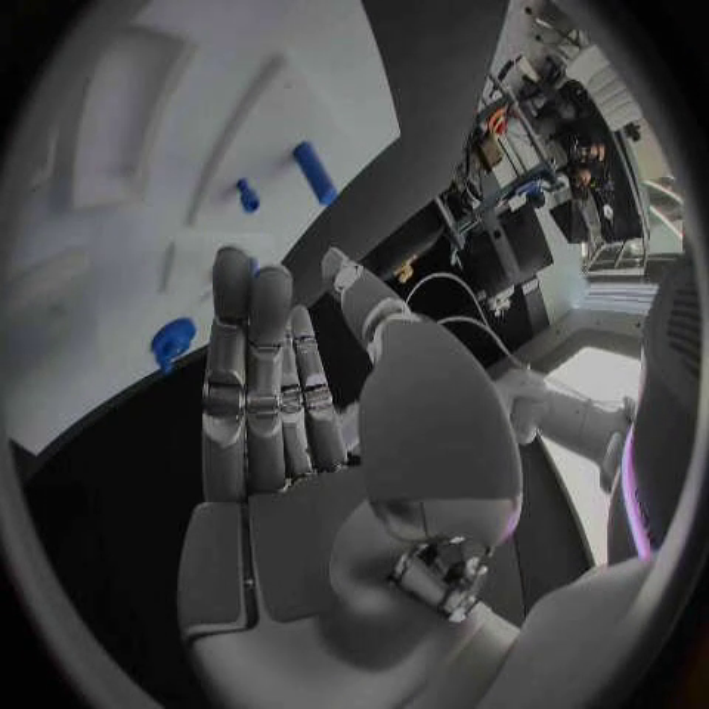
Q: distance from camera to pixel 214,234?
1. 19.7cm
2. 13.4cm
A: 2
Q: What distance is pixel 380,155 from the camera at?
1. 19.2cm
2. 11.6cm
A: 1
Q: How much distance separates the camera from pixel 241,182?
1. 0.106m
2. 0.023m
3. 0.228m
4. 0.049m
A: 1
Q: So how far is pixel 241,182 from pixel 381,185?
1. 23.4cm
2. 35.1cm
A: 1
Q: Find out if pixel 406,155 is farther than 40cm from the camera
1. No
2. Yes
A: 1
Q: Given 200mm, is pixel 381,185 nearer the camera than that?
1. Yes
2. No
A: 2
